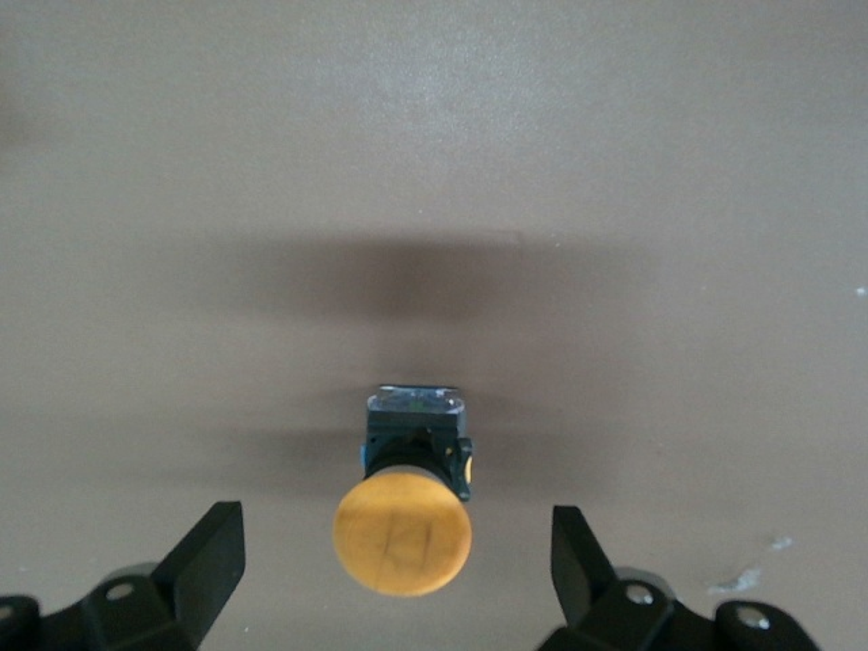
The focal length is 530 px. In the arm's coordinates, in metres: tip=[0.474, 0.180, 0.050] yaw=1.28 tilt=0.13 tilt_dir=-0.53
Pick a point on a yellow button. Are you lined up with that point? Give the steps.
Yellow button: pixel (402, 535)
Spot straight below the gripper: (402, 518)
Offset right in the image ≈ 0.002 m
Offset up in the image ≈ 0.010 m, ignoring height (the point only appears below the landing spot because of the viewpoint)
Image right, in the arm's axes = (cos(yaw), sin(yaw)) = (cos(1.28), sin(1.28)) = (0.287, 0.958)
Image up, in the arm's axes = (-sin(yaw), cos(yaw)) = (-0.958, 0.287)
Move = offset right * image right + offset up * image up = 0.002 * (0.287, 0.958) + 0.010 * (-0.958, 0.287) = (-0.009, 0.005) m
New position = tip + move = (0.474, 0.180) + (-0.009, 0.005) = (0.465, 0.185) m
Length of the move = sqrt((-0.009)^2 + 0.005^2) = 0.010 m
Lined up (within 0.02 m)? 0.010 < 0.02, so yes
